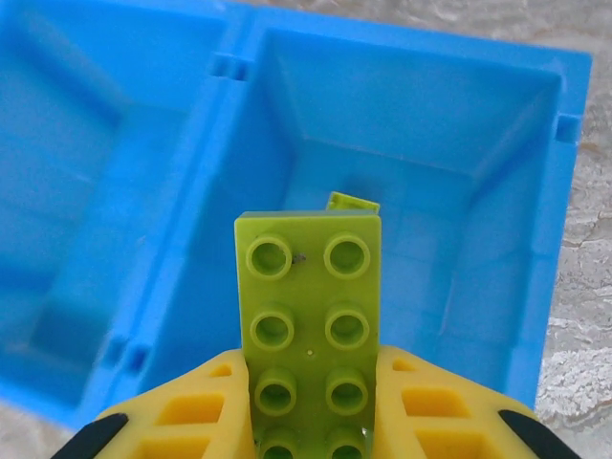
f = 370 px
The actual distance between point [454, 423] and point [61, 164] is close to 30 cm.
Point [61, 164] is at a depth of 26 cm.
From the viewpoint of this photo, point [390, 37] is 17 cm away.
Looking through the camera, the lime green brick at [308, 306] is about 8 cm away.
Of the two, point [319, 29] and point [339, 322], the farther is point [319, 29].
